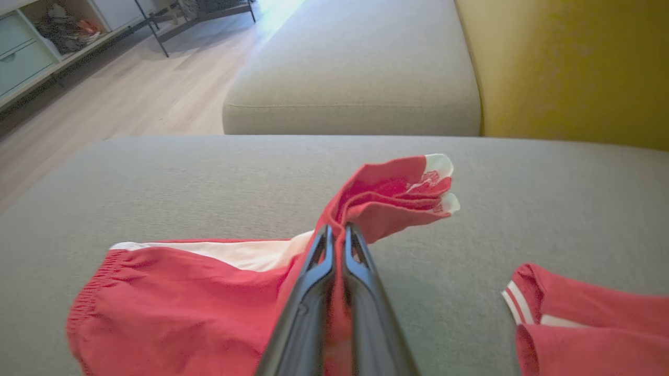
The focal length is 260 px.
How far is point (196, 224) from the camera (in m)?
0.30
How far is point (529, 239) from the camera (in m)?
0.24
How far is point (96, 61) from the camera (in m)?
2.02
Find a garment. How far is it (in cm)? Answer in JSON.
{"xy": [183, 297], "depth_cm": 20.0}
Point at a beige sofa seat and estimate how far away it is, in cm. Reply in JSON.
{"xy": [356, 68], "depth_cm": 53.4}
